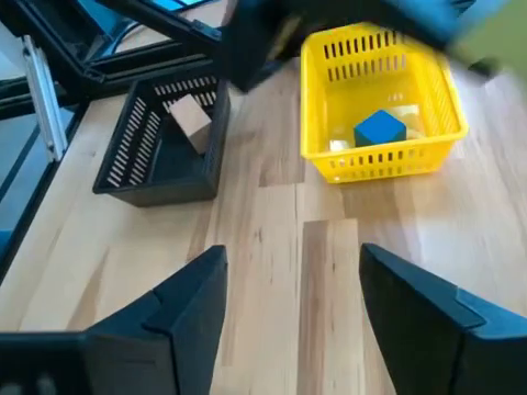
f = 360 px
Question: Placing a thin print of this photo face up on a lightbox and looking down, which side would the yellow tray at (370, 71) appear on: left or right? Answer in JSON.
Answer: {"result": "right"}

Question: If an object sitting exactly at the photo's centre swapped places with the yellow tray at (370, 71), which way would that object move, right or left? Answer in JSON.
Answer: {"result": "right"}

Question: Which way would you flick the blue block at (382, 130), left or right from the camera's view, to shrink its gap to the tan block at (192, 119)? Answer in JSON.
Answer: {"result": "left"}

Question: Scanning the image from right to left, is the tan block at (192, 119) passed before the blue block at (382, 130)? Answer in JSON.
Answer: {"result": "no"}

